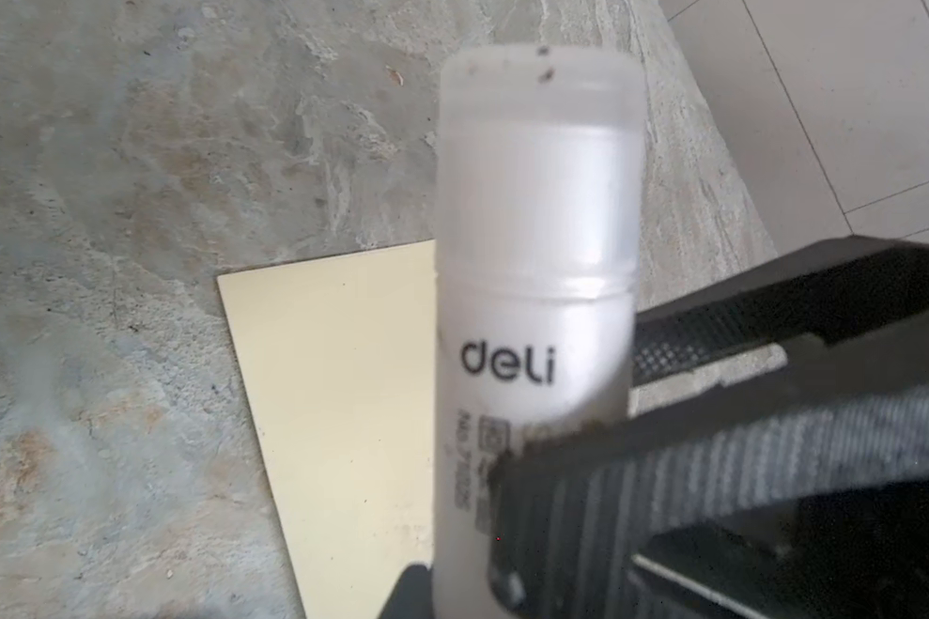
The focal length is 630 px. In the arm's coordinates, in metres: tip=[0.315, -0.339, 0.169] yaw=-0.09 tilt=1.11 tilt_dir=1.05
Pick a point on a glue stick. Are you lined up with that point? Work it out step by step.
Glue stick: pixel (544, 114)
Spot straight below the gripper: (497, 603)
Gap right in the image ≈ -0.029 m (measured in the arm's xy plane; from this camera angle, the point appears right of the landing spot)
Gap up in the image ≈ 0.045 m
Image right, in the arm's axes = (cos(yaw), sin(yaw)) = (cos(-0.09), sin(-0.09)) = (0.996, -0.090)
Image up, in the arm's axes = (-sin(yaw), cos(yaw)) = (0.090, 0.996)
Move = gap right × image right + gap up × image up = -0.029 × (0.996, -0.090) + 0.045 × (0.090, 0.996) = (-0.025, 0.047) m
Target = tip + move = (0.315, -0.339) + (-0.025, 0.047) = (0.290, -0.292) m
Length of the move = √((-0.025)² + 0.047²) = 0.053 m
Lined up (within 0.02 m)? 0.053 ≥ 0.02, so no
